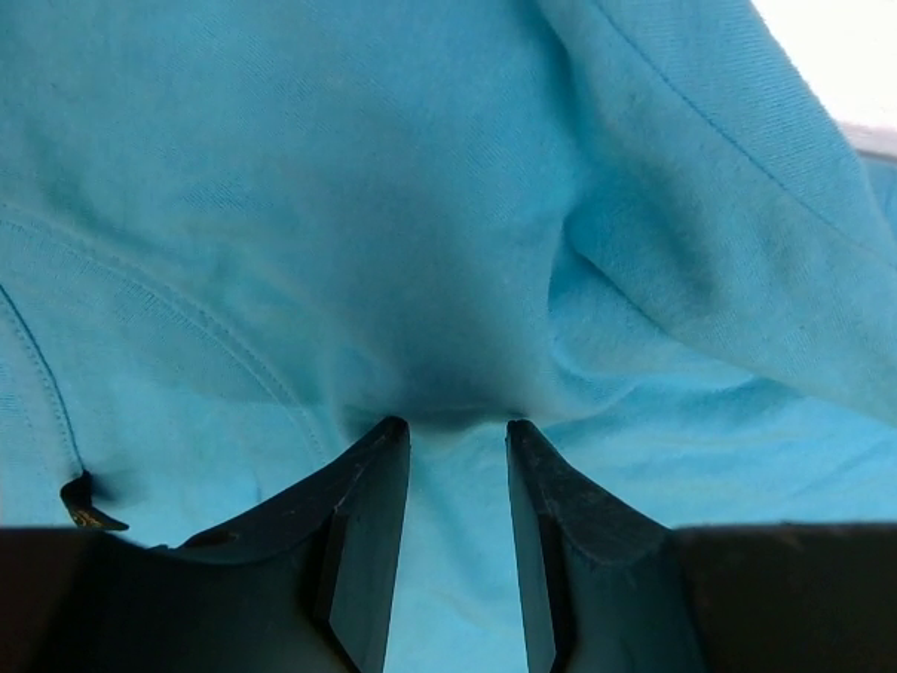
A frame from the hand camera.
Input: Align with the turquoise cloth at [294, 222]: left or right? Reply in plain English.
Output: From the hand's current position, the turquoise cloth is to the left.
Input: Approach-axis distance from fingertips to the turquoise cloth, please. Measure in cm. Reply in plain English.
Output: Depth-wise, along the approach, the turquoise cloth lies in front of the fingers by 2 centimeters.
